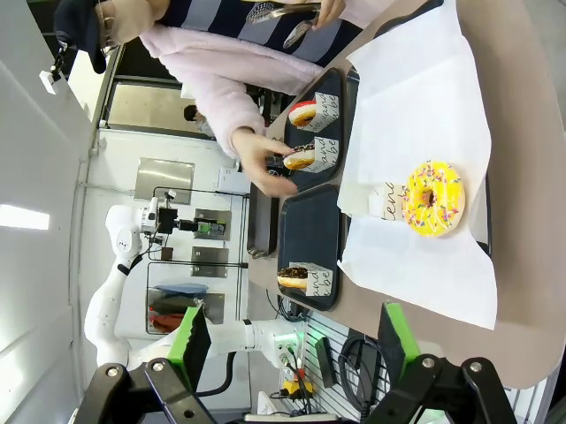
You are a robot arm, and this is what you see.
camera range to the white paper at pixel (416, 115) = 0.40 m.
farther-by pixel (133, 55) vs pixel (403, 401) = 3.06 m.
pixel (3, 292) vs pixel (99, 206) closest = Pixel (3, 292).
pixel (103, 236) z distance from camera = 3.21 m.
